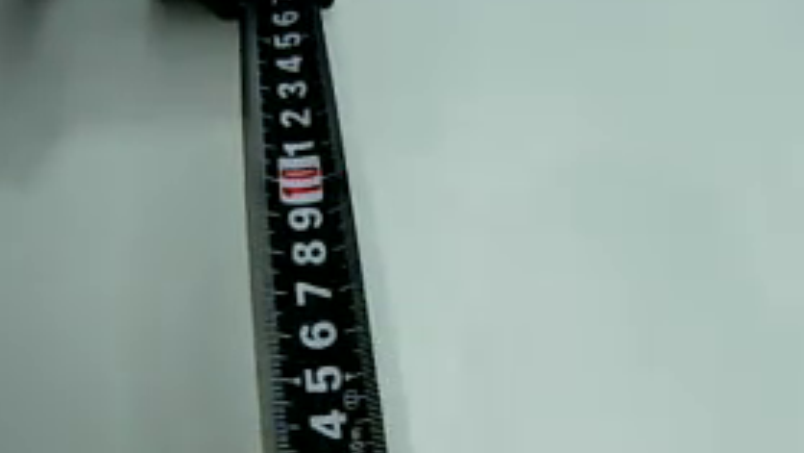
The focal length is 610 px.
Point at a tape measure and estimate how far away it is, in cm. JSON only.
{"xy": [324, 414], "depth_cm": 11.9}
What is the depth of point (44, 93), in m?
0.183
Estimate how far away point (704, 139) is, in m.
0.165
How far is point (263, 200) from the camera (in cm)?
14.2
